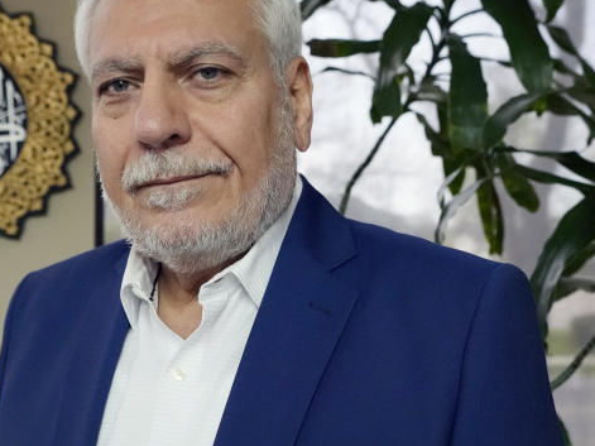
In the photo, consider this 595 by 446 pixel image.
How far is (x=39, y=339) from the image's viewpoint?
1.30 m

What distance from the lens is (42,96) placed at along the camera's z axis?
8.58ft

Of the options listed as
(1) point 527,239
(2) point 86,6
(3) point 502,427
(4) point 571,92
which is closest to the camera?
(3) point 502,427

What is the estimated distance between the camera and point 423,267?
111cm

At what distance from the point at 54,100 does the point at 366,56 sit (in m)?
0.97

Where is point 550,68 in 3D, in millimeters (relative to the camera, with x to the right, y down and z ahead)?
(477, -292, 1771)

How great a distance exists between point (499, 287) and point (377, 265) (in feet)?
0.52

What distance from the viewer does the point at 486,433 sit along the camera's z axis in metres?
0.99

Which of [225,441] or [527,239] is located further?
[527,239]

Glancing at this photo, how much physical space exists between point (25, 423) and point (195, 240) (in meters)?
0.35

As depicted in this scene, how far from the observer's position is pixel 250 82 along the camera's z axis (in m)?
1.14

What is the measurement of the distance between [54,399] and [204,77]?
0.46 metres

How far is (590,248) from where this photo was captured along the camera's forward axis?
6.09 ft

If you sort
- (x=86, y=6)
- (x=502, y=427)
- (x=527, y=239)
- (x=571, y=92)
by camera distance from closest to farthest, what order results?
(x=502, y=427) < (x=86, y=6) < (x=571, y=92) < (x=527, y=239)

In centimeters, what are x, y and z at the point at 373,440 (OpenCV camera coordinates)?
(8, 23, 101)

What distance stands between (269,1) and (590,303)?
2244 mm

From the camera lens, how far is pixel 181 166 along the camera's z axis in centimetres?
111

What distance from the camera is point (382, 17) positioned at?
2877mm

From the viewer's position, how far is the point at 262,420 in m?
1.02

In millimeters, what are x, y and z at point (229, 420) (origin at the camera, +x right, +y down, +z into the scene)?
(-74, 214, 1018)

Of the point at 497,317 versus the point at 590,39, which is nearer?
the point at 497,317

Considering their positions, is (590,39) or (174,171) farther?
(590,39)

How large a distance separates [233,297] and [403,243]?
0.74 ft
